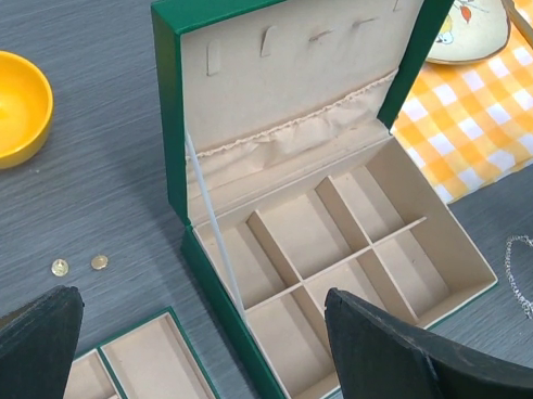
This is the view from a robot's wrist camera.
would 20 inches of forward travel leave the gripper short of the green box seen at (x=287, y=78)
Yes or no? No.
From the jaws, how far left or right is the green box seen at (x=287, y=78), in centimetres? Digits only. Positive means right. 5.9
